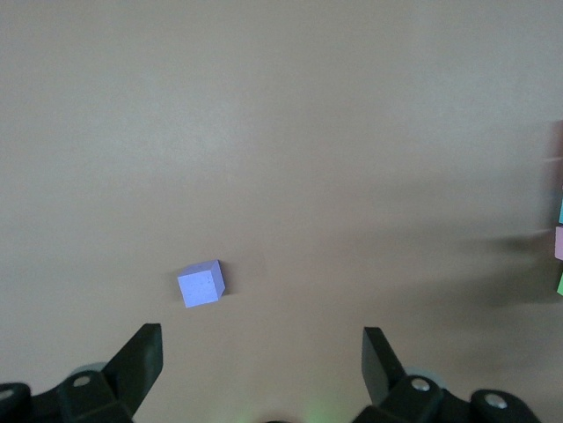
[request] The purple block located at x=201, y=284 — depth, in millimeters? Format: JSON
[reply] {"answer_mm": 597}
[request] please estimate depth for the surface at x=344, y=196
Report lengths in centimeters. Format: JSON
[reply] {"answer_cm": 62}
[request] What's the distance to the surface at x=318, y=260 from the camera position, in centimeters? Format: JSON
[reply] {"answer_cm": 64}
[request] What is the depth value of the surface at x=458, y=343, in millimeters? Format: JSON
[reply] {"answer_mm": 665}
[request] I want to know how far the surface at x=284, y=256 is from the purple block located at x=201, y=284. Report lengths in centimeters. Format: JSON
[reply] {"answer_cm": 16}
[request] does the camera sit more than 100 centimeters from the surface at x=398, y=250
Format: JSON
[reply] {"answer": false}
